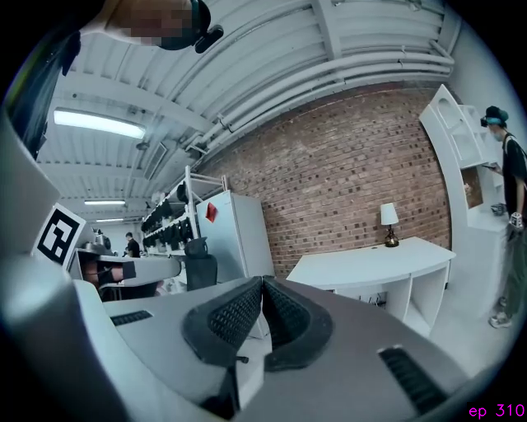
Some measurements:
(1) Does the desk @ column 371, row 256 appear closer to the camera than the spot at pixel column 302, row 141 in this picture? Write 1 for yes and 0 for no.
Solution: 1
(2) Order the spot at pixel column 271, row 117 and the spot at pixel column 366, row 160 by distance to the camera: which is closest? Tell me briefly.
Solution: The spot at pixel column 366, row 160 is the nearer one.
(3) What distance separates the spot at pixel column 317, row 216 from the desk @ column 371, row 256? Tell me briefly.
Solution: About 64.6 centimetres.
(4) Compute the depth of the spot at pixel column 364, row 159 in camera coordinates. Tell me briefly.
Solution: Close to 100.8 centimetres.
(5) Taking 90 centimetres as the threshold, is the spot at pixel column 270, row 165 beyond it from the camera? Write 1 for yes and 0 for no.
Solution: 1
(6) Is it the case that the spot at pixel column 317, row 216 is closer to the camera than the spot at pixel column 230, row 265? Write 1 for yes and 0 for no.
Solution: 0
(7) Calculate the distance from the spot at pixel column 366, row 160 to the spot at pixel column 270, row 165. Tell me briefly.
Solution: It's about 108.3 centimetres.
